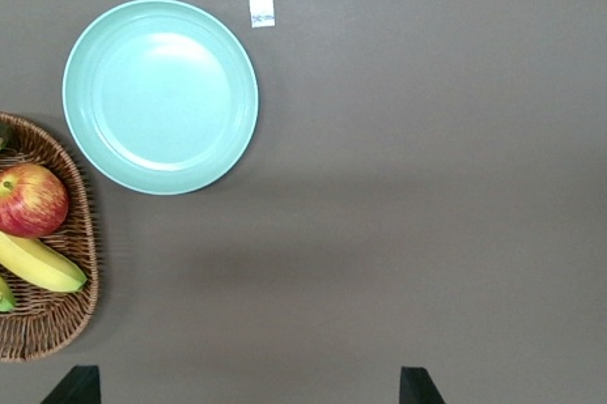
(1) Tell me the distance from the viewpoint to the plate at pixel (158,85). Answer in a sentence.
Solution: The camera is separated from the plate at pixel (158,85) by 20.9 inches.
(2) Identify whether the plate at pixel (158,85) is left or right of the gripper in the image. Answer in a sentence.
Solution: From the hand's current position, the plate at pixel (158,85) is to the left.
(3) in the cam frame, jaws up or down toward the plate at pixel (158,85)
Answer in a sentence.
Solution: As shown by the wrist cam, the gripper reaches the plate at pixel (158,85) in aim by moving up.
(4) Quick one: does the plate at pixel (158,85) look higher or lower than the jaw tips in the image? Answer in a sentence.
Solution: The plate at pixel (158,85) is higher in the image.
